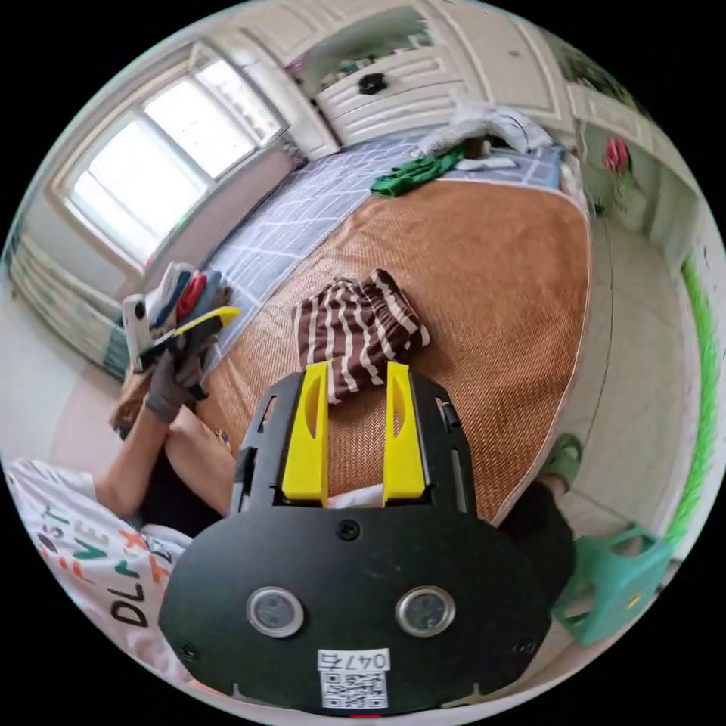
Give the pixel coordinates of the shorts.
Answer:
(358, 330)

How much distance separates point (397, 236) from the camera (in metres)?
0.464

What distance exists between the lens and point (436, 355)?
0.983 ft

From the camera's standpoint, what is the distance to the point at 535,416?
21.3 cm

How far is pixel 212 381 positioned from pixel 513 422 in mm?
721

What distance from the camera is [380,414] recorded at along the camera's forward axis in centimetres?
30.4

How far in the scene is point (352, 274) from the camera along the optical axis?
0.465m

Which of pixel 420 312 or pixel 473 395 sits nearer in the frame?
pixel 473 395

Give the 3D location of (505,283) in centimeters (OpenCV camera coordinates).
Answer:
(23.2, -14.4, 29.5)

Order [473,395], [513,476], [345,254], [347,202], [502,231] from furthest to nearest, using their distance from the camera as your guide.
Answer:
[347,202]
[345,254]
[502,231]
[473,395]
[513,476]

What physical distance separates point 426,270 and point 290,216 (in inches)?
39.43

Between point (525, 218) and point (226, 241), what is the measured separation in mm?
2180

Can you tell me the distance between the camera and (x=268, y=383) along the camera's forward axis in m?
0.439

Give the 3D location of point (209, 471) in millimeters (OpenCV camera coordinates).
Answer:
(-299, 192, 314)

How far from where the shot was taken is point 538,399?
0.712 ft

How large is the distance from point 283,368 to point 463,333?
14.02 inches

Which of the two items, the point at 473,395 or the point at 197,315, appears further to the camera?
the point at 197,315

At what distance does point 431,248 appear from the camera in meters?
0.398
